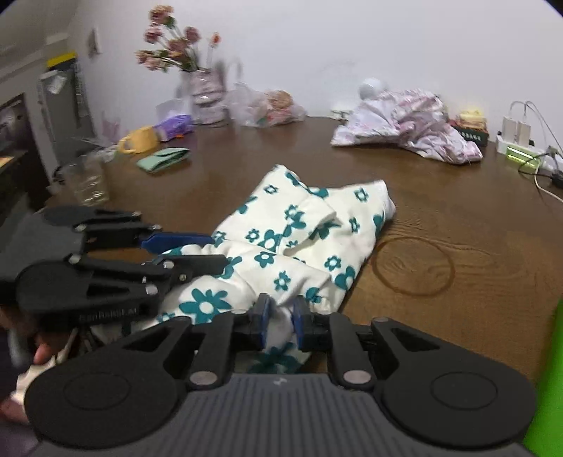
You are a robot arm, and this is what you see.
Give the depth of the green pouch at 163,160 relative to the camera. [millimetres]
Roughly 564 millimetres

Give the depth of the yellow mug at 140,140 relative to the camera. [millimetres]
Roughly 784 millimetres

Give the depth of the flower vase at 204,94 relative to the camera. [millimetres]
Roughly 922 millimetres

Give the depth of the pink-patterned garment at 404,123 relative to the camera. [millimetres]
Roughly 418 millimetres

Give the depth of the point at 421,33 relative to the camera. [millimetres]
Roughly 456 millimetres

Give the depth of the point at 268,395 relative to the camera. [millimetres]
Roughly 52 millimetres

